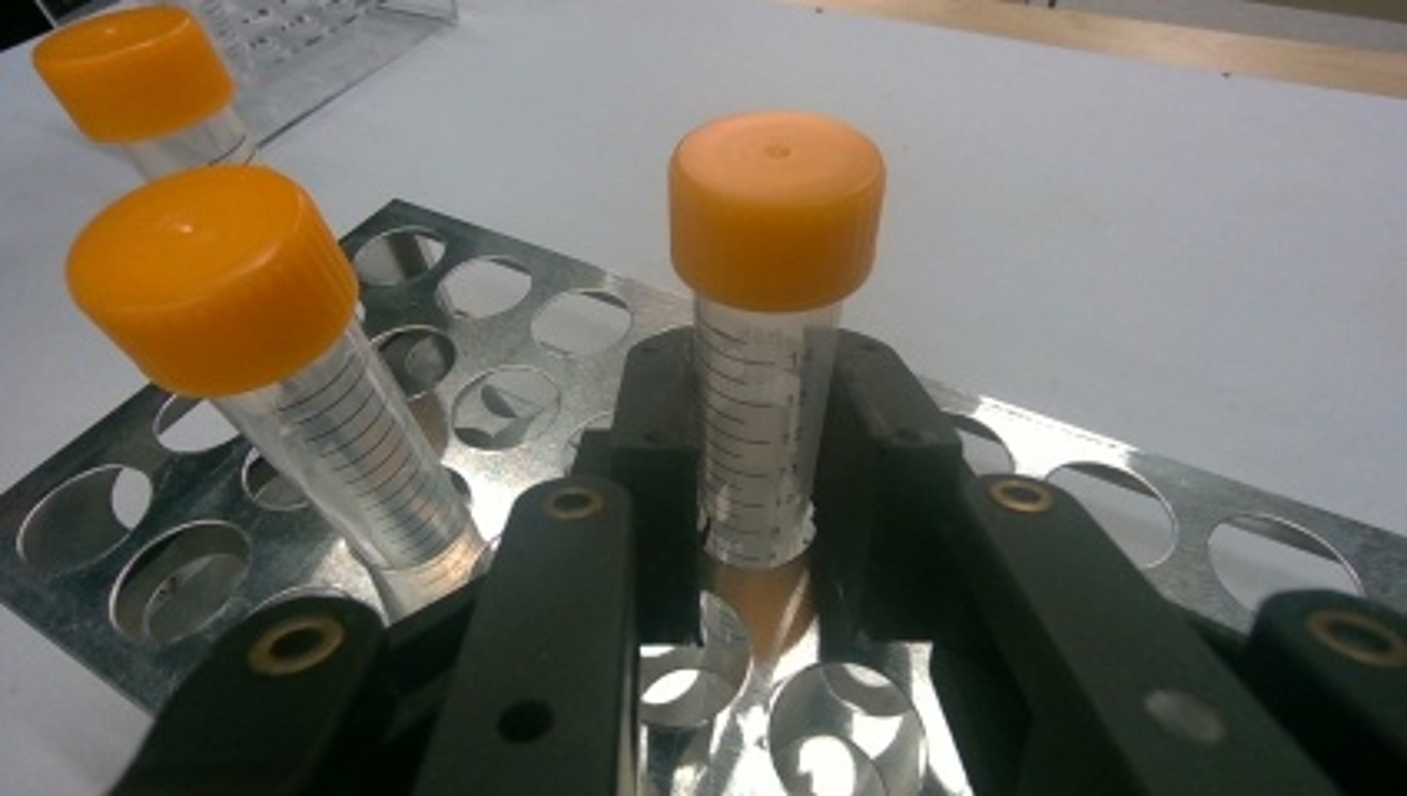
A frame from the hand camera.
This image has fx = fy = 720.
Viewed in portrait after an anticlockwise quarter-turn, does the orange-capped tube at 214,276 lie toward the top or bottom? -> bottom
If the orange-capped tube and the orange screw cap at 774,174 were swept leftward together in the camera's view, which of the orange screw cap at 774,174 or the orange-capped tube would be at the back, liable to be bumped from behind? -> the orange screw cap
